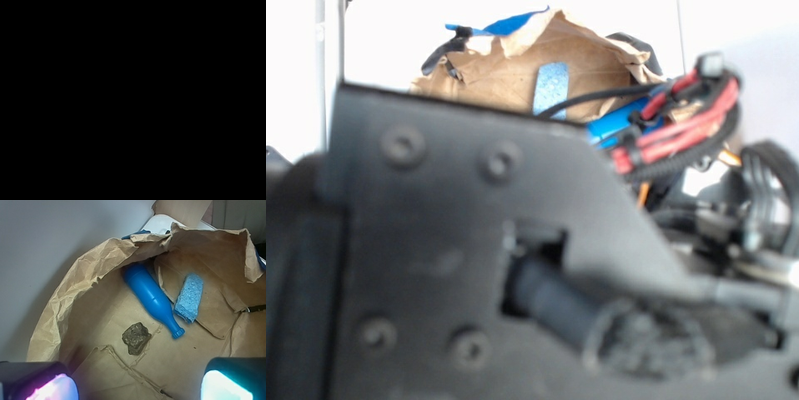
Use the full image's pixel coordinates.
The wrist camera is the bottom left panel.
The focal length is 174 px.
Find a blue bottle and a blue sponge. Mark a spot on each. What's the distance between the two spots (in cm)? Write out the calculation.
Blue bottle: pixel (152, 299), depth ≈ 22.1 cm
Blue sponge: pixel (188, 297), depth ≈ 22.4 cm
Offset across the image ≈ 4.7 cm
Depth offset = 22.4 - 22.1 = 0.3 cm
Distance = √(offset across the image² + depth offset²) = √(4.7² + 0.3²) = 4.7 cm
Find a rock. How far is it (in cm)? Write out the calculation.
Pixel: (135, 337)
Edges: (128, 347), (146, 328)
Size in pixels = √((146 - 128)² + (347 - 328)²) = 26 px
Physical size ≈ 3.4 cm
Depth = focal length × physical size / size in pixels = 174 × 3.4 / 26 = 22.8 cm
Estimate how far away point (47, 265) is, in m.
0.147
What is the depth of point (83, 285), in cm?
15.2
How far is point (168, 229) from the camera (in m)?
0.284
